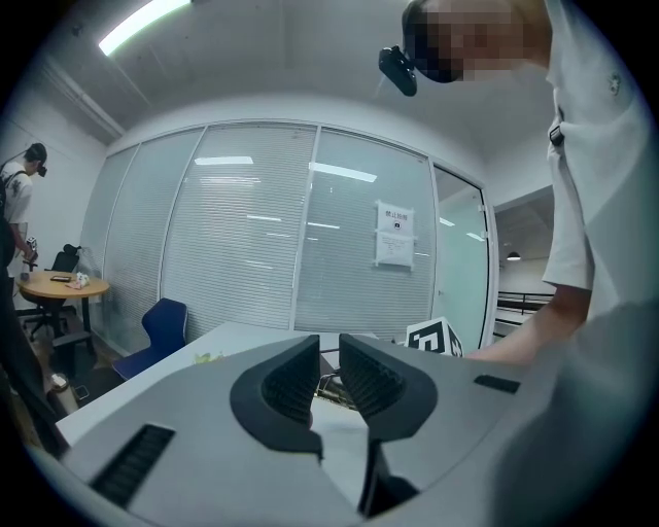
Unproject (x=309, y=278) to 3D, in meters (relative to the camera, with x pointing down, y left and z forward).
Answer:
(0.110, 0.126, 1.013)

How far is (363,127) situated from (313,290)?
1.516m

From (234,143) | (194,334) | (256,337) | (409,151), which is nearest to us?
(256,337)

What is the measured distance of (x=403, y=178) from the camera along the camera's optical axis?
116.5 centimetres

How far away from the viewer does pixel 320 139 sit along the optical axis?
1103mm

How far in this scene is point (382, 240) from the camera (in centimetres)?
109.1

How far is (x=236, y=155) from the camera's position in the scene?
100.8cm

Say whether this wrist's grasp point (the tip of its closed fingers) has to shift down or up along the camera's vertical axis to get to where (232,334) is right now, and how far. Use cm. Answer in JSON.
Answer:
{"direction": "down", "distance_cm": 35.2}

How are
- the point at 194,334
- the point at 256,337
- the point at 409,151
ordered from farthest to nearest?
the point at 409,151 → the point at 194,334 → the point at 256,337

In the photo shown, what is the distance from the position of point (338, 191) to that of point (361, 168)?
1.020 ft

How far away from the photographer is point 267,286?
0.971 meters

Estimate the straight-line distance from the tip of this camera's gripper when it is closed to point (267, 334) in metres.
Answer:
0.898

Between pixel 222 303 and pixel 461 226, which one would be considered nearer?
pixel 222 303

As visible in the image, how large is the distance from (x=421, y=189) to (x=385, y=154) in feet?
1.455

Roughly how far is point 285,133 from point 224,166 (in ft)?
1.885

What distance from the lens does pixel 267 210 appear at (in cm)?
100.8

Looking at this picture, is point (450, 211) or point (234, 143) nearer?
point (234, 143)

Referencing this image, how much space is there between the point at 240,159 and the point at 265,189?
0.391 meters

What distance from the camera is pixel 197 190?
94.9 centimetres

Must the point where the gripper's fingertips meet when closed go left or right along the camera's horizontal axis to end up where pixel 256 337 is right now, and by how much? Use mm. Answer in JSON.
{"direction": "left", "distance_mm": 405}

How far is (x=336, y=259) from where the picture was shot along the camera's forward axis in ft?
3.423

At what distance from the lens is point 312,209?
104.8cm

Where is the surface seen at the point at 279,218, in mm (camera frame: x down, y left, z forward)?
(-294, 335, 1015)

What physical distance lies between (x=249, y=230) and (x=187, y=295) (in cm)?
67.9

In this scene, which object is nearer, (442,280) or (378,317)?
(378,317)

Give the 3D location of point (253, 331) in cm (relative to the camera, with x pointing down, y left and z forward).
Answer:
(41.9, 44.4, 82.7)

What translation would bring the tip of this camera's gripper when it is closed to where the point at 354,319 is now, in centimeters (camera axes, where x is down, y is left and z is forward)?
(34.8, -17.3, 91.9)
